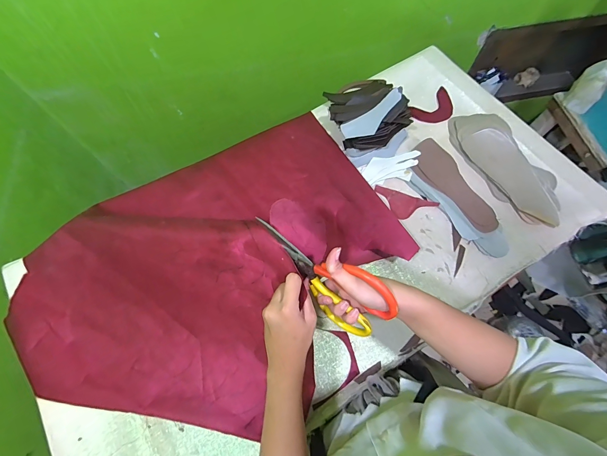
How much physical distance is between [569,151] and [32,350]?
4.825 ft

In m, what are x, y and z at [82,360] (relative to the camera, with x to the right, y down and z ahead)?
(-0.412, 0.247, 0.564)

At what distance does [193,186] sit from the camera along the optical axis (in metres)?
0.720

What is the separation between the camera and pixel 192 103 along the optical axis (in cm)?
113.6

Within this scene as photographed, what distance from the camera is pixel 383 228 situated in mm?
611

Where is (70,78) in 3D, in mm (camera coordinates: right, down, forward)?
(-754, -483, 979)

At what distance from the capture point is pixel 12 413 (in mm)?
768

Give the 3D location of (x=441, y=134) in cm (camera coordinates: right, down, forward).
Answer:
(34.1, -23.0, 74.8)

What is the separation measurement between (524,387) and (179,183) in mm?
723

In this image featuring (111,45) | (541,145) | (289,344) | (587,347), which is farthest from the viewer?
(587,347)

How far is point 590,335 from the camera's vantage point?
122.5 cm

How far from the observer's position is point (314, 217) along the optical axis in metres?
0.678

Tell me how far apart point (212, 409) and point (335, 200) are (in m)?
0.463

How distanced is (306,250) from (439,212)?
39.6cm

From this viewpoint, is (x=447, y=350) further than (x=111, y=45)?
No

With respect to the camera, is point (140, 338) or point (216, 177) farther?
point (216, 177)

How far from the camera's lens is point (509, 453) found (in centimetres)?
23.8

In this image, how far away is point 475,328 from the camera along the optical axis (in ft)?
1.196

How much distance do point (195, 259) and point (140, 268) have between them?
0.147 metres

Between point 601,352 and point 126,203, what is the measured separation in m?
1.755

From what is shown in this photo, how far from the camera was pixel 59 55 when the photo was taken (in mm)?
902

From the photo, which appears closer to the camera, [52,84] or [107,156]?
[52,84]

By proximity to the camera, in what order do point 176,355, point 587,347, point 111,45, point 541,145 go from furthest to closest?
point 587,347 → point 111,45 → point 541,145 → point 176,355
